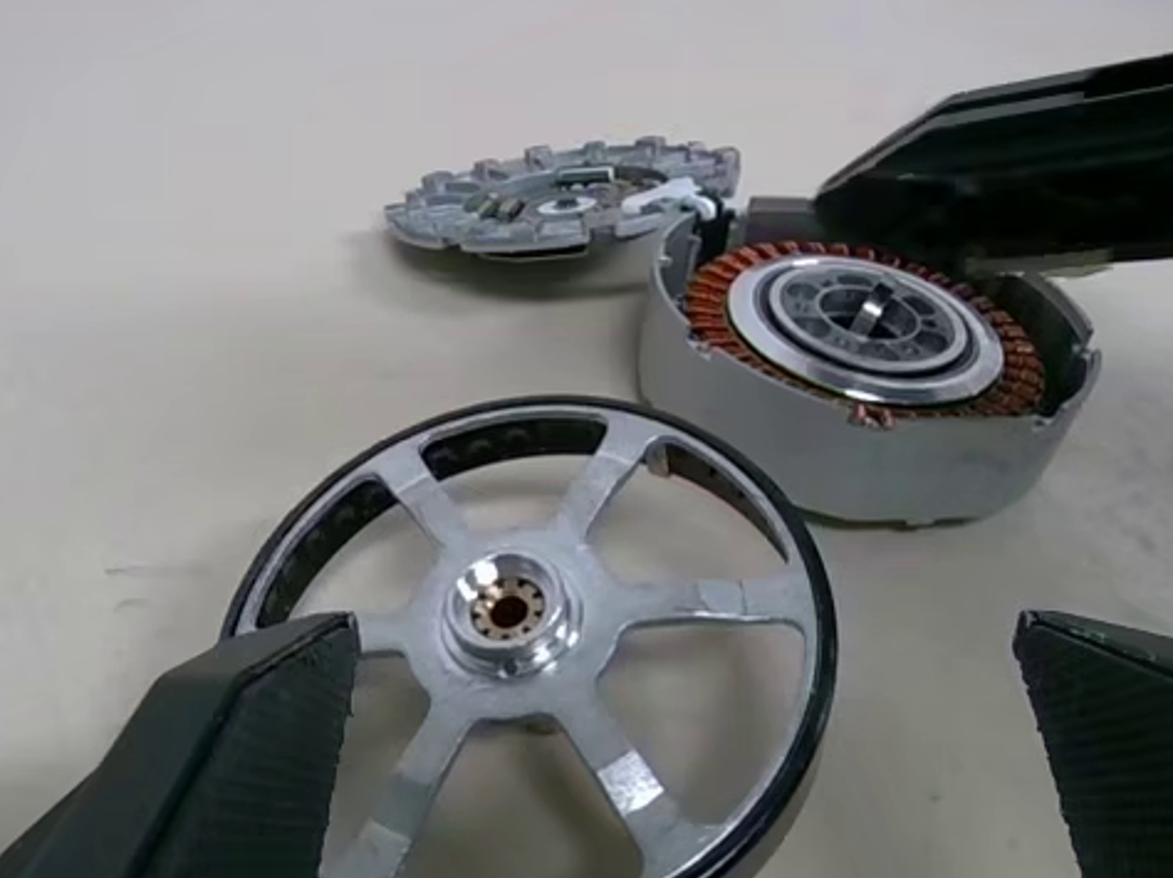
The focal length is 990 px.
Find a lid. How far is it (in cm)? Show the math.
Position in the image: (555, 201)
Edges: (386, 216), (736, 185)
Size in the image = √((736 - 386)² + (216 - 185)²) = 351 px
Real size ≈ 8.2 cm
Distance = focal length · real size / size in the image = 990 · 8.2 / 351 = 23.1 cm
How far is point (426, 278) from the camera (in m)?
0.23
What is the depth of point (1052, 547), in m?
0.19
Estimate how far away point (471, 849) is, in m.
0.13
